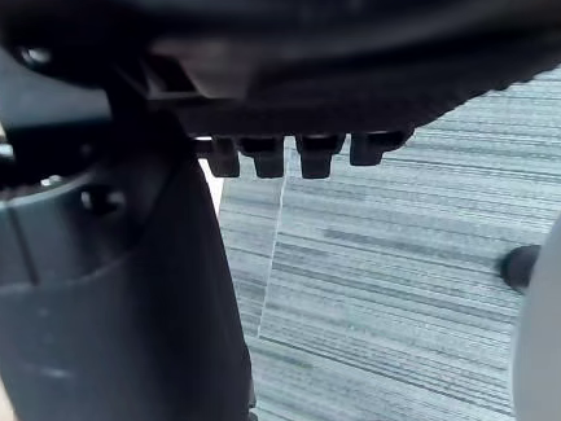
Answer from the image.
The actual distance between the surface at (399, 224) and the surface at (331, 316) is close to 175 millimeters.
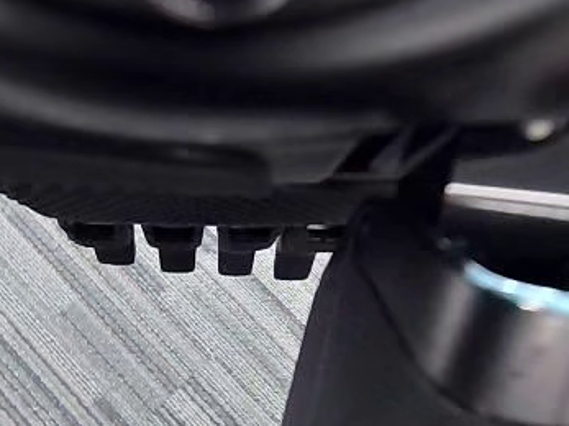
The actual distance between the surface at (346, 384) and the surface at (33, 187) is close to 50 millimeters.
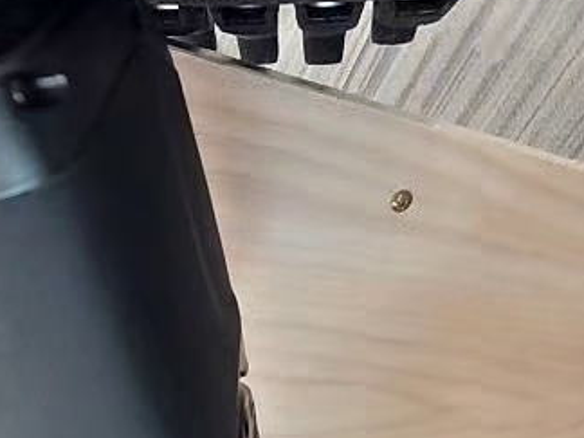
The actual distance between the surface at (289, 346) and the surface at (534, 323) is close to 109 millimeters.
